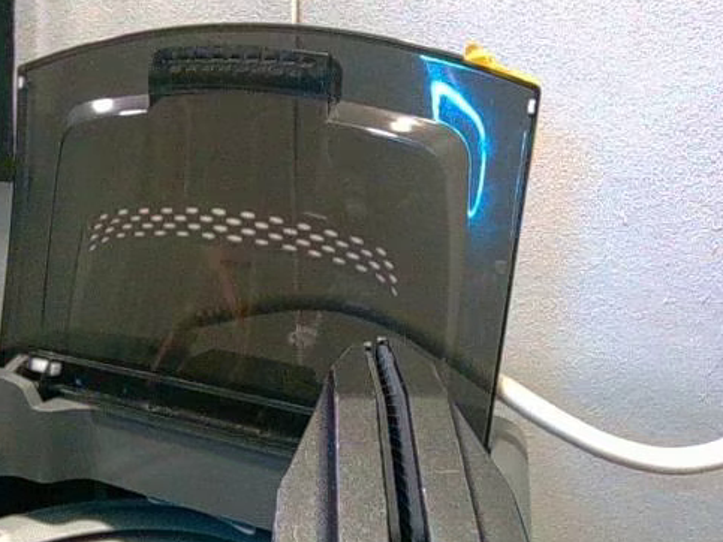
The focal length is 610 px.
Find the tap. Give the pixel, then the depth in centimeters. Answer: I can't see the tap here.
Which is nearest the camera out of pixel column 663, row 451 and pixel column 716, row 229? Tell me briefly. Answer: Pixel column 663, row 451 is nearer.
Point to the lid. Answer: column 271, row 181
